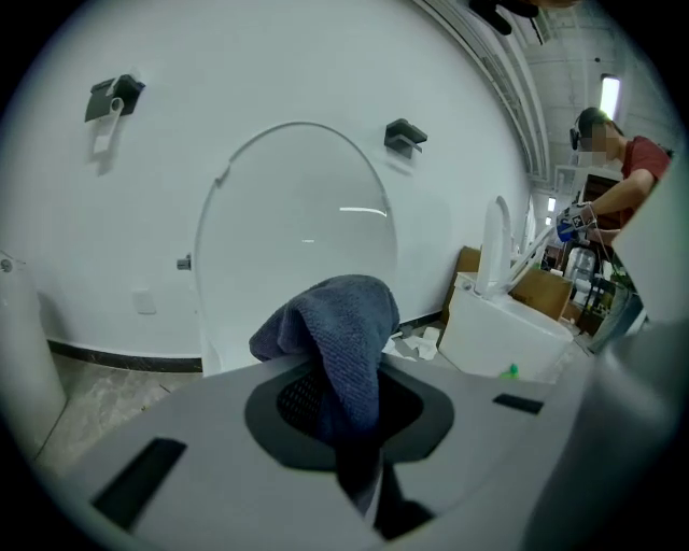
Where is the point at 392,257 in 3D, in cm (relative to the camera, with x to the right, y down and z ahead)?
(10.0, -3.1, 33.2)

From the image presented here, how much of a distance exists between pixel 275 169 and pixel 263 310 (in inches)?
8.44

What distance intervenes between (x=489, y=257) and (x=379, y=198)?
2.314 feet

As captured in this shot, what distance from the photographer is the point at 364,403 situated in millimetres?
65

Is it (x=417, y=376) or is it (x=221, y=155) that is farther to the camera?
(x=221, y=155)

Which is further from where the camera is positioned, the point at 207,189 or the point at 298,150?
the point at 298,150

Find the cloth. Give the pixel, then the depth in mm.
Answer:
(338,334), 74 mm

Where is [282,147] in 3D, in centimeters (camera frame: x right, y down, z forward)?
(-9.7, -19.5, 20.8)

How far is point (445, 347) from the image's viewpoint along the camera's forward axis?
84.5 centimetres

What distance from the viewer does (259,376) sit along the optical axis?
64 mm

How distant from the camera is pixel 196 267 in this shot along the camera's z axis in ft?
0.57

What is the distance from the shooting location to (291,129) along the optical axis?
0.684ft

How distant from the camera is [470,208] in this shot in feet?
3.34

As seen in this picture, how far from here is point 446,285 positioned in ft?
3.76

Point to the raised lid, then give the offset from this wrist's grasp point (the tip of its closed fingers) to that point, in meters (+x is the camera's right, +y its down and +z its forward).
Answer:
[291,227], offset (-0.089, -0.122, 0.126)

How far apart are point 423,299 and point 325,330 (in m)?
1.13

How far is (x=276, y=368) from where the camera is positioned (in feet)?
0.23

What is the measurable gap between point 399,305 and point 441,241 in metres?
0.49

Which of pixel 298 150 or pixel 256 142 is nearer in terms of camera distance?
pixel 256 142
